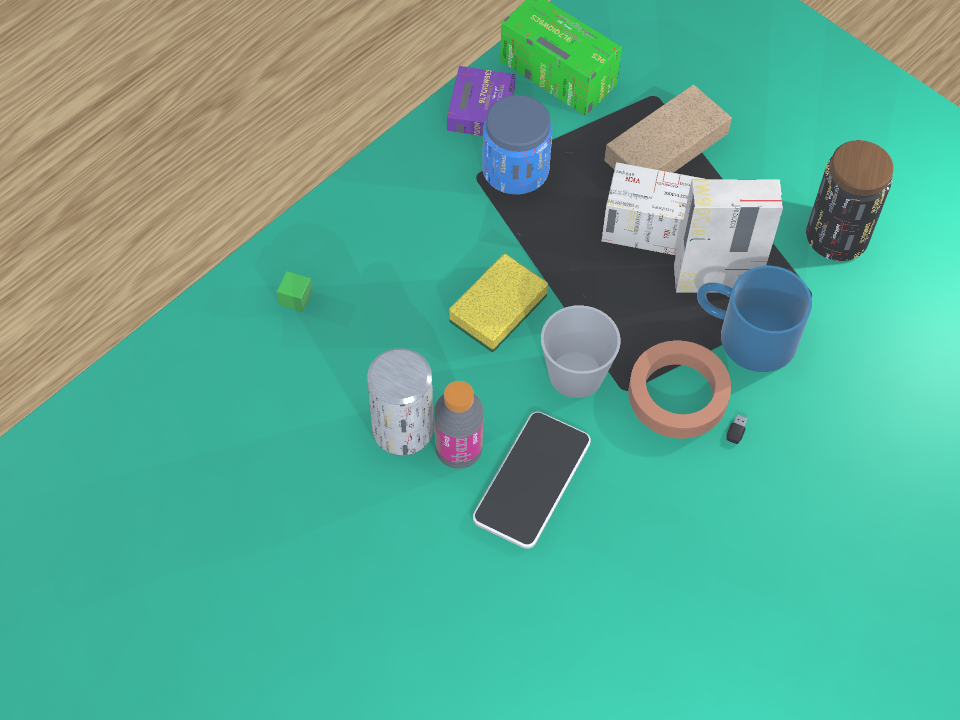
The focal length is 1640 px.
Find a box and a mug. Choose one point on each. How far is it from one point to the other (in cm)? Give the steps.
Box: pixel (560, 54), depth ~ 195.2 cm
Mug: pixel (764, 309), depth ~ 185.3 cm
Difference in the image plane ~ 38.1 cm
Depth difference = 195.2 - 185.3 = 9.9 cm
Straight-line distance = sqrt(difference in the image plane**2 + depth difference**2) = sqrt(38.1**2 + 9.9**2) = 39.4 cm
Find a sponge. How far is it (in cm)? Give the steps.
Position in the image: (498, 302)
Edge pixels: (467, 334), (528, 270)
Size in the image = sqrt((528 - 467)**2 + (334 - 270)**2) = 88 px
Physical size ~ 10.4 cm
Distance = focal length * physical size / size in the image = 1640 * 10.4 / 88 = 193.8 cm
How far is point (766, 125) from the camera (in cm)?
199.3
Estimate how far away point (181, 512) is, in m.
1.723
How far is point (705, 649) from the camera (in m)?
1.654
